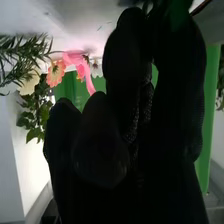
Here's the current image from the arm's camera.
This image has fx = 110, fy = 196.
Prompt: The coral flower near <56, 73> further away than the point at <6, 100>? Reply YES or NO.
Response: NO

Prompt: Please tell me the depth of the point at <34, 195> as seen from the camera. Round it. Spell it out.
Response: nine feet

Prompt: What's the distance from my viewpoint to the point at <21, 167>? Round it. Spell it out.
Response: eight feet

